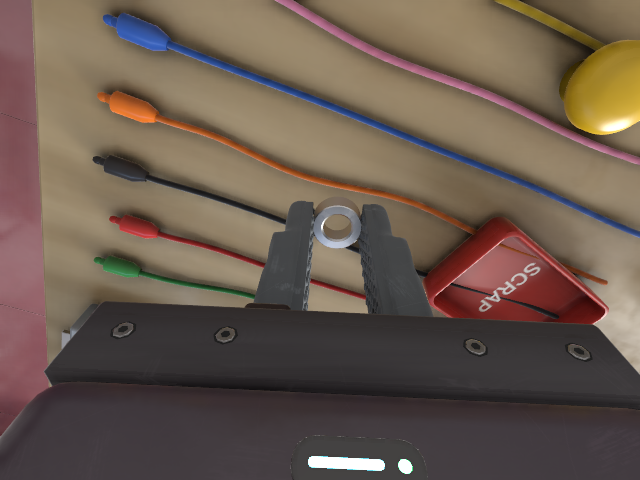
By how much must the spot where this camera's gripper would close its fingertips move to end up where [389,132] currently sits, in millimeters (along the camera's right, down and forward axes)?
(33, -55, 42)

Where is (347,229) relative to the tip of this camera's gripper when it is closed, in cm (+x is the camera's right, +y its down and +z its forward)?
(0.5, 0.4, -0.1)

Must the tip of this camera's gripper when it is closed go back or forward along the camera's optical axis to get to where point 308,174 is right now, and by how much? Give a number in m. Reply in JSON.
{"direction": "forward", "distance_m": 0.059}

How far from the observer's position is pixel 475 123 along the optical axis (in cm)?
20.6

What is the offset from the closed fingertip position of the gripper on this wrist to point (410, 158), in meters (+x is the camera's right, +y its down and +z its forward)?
(0.048, -0.042, 0.054)

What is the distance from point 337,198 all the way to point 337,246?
0.02m

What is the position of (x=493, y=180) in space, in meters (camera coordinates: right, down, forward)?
(0.111, -0.038, 0.224)

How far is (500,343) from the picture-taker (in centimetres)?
7.2

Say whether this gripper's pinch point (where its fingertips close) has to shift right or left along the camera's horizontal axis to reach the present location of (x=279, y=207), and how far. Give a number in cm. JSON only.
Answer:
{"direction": "left", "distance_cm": 3.5}

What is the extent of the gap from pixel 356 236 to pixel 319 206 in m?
0.02

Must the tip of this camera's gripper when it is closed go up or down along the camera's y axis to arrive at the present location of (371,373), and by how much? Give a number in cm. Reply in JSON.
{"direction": "down", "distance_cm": 3.3}

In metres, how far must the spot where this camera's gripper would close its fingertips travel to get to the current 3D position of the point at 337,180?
0.07

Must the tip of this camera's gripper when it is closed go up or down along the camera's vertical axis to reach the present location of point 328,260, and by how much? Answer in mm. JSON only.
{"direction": "down", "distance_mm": 24}

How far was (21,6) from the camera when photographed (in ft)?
2.83

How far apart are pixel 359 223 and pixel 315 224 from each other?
1.9 centimetres

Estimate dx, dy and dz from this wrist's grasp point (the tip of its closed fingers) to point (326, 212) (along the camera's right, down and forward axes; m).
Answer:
(-0.005, -0.003, -0.012)

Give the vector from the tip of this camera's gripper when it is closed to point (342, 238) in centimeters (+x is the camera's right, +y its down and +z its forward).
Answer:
(0.2, 0.8, -0.4)

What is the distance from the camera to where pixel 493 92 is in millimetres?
197

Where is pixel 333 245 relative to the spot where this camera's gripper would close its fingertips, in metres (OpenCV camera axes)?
(-0.002, 0.011, -0.003)

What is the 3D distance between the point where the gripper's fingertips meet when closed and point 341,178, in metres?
0.07
